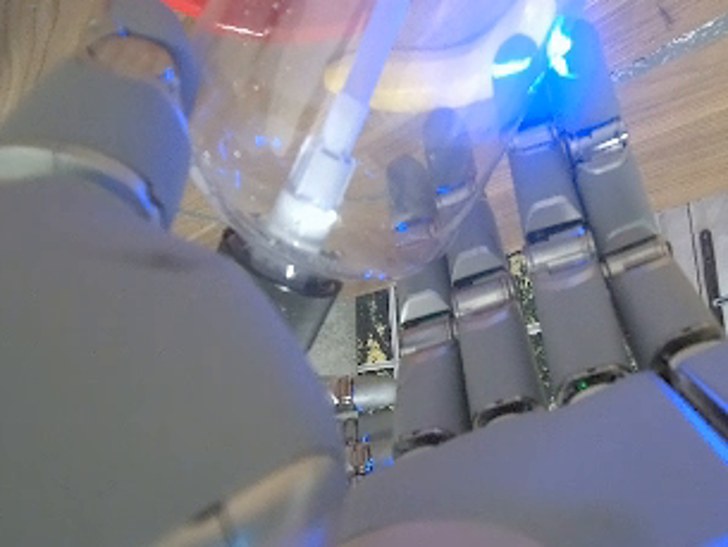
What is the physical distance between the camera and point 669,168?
1.590ft

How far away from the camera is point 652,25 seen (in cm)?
31.5

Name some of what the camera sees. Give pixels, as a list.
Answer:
- bottle (361,53)

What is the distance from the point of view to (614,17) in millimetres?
315

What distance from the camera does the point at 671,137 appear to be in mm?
431
